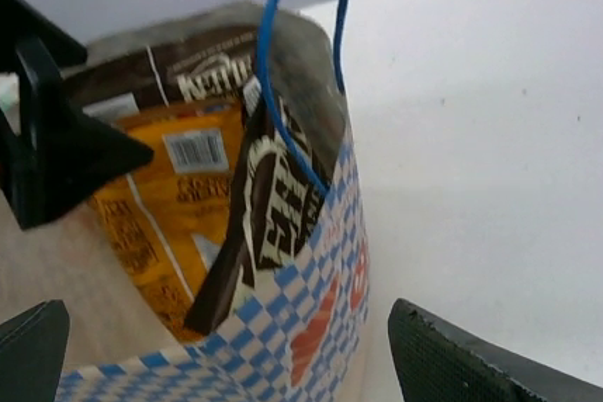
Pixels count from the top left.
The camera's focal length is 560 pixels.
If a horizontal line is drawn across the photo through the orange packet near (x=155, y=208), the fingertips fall below it.
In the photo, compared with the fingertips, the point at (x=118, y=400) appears lower.
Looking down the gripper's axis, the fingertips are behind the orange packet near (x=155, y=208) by 0.203 meters.
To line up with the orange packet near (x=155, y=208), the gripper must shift left.
